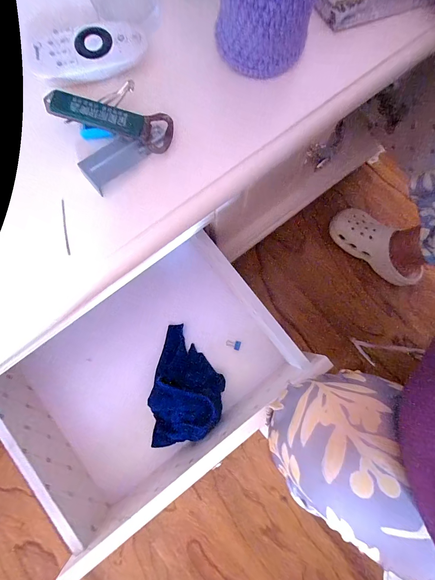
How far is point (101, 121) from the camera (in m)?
0.245
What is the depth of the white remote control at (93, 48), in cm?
26.1
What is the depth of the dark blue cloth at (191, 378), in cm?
47.5
